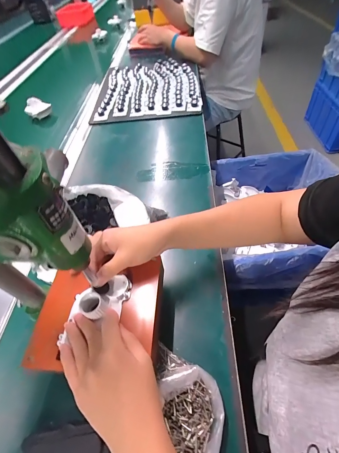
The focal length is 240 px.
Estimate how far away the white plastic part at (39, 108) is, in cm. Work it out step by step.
Endpoints: (26, 101), (51, 112)
Physical span: about 8.9 cm
Span in the image = sqrt((51 - 26)^2 + (112 - 101)^2) = 27 px
Distance = focal length * physical span / span in the image = 240 * 8.9 / 27 = 79.1 cm
